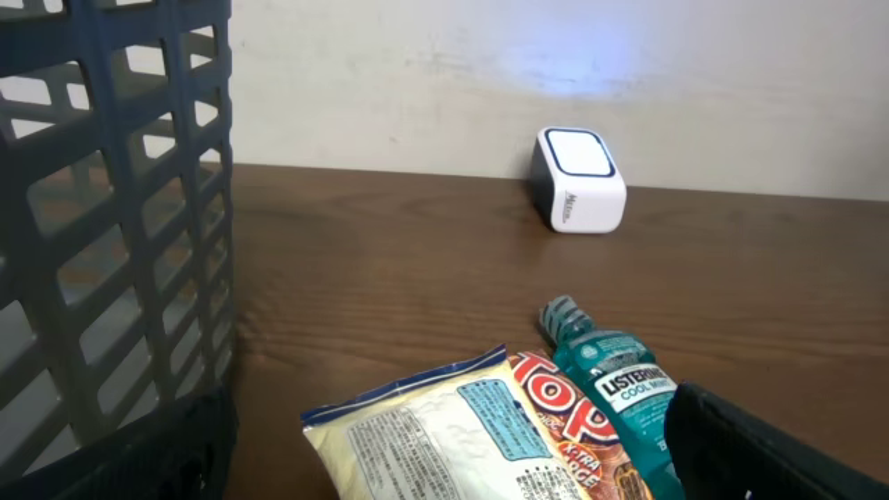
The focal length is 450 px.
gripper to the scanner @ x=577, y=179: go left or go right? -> right
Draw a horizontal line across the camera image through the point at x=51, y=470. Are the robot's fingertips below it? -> no
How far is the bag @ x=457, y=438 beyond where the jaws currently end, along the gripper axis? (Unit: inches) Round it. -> 4 inches
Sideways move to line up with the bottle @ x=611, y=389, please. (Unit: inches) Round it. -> 4 inches to the right
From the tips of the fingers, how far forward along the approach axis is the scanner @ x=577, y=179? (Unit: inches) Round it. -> 16 inches
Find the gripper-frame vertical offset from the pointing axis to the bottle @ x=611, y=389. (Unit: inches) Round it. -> 5 inches down
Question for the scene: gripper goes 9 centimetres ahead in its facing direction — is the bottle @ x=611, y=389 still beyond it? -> yes
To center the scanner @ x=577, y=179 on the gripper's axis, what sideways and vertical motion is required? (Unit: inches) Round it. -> 5 inches to the right, 3 inches down
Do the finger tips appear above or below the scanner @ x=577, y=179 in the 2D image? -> below
